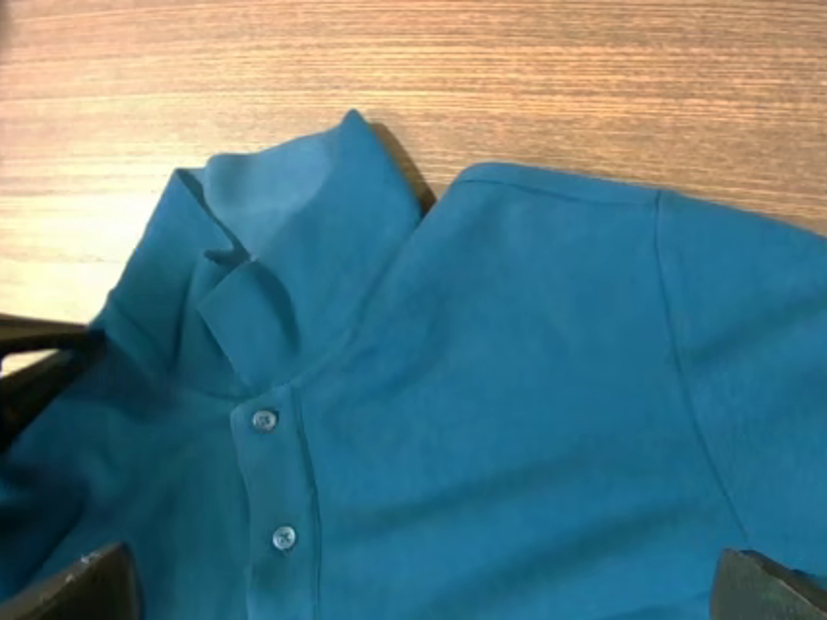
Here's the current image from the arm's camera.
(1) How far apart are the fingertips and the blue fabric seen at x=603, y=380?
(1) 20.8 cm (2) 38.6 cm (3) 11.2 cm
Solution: 1
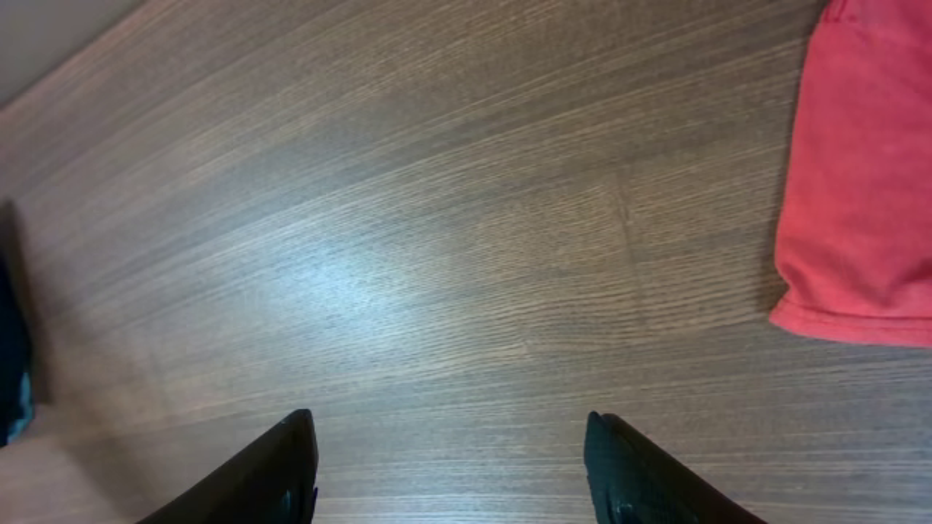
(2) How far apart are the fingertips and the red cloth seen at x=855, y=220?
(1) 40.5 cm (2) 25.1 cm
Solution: 2
